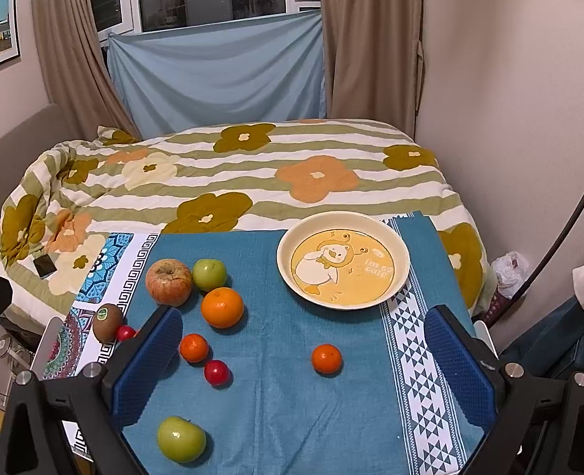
### What is the distance between the cloth at <302, 422> and the green apple at <180, 439>, measured point to point?
Roughly 0.136 meters.

### Less than 0.2 meters from the camera: is that where the spot at <343, 290> is? (Y/N)
N.

### Compute the depth of the empty bowl at <343, 221> in camera coordinates.
Roughly 0.495 meters.

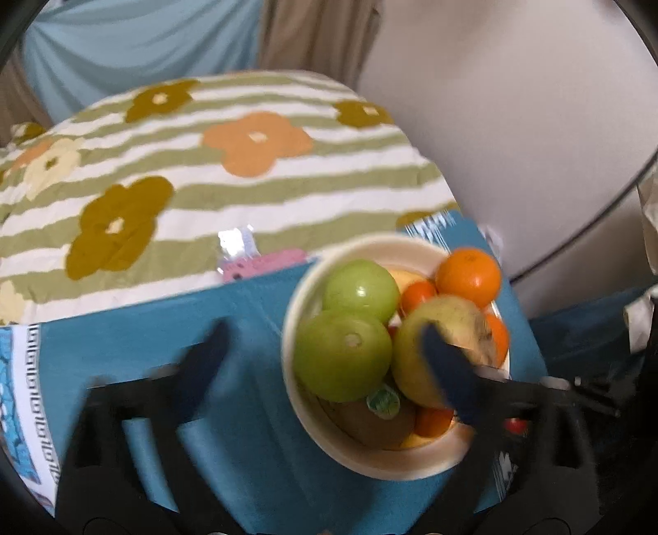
### What is the distance between the spot at <461, 232> and the cream bowl at <395, 465>, measured point to point?
Roughly 0.264 meters.

### Less than 0.32 meters from the camera: is that where the spot at <252, 72> is? (Y/N)
N.

### Compute the depth of the spot at <461, 232> in camera coordinates.
Roughly 0.284 meters.

